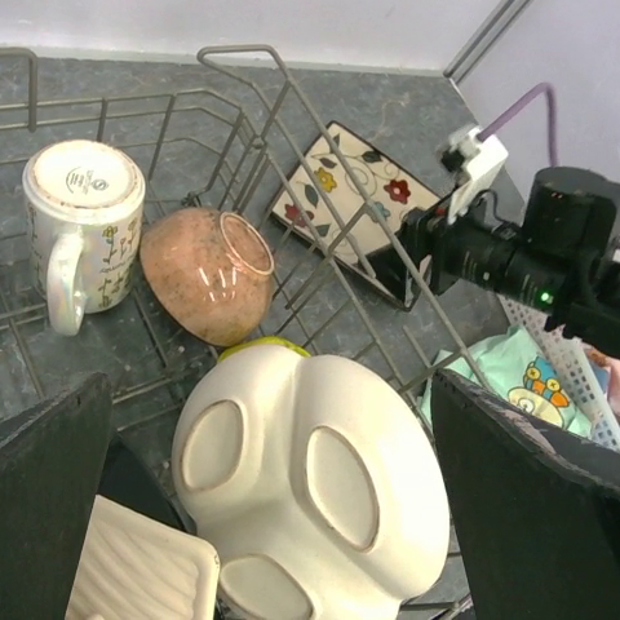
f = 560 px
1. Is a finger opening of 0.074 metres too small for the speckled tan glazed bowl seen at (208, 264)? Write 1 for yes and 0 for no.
1
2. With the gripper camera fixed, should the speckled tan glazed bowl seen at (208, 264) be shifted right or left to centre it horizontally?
right
